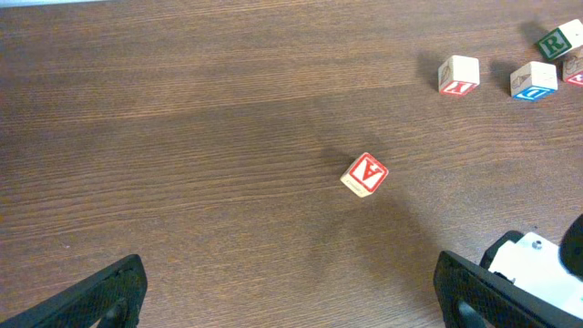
(1) If a hook dragged the blue-marked cube at (x=533, y=80) horizontally until it lined up with the picture's centre, would it move left or right?
Solution: left
(2) Splitting the photo into two halves along a vertical line through the gripper, is the red-lettered block at (x=365, y=174) missing from the right or left part?
Solution: left
(3) If I want to set a napkin beside the red-lettered block at (x=365, y=174) on the side facing the blue-marked cube at (x=533, y=80), which side of the red-lettered block at (x=365, y=174) is that in the image, left or right?
Solution: right
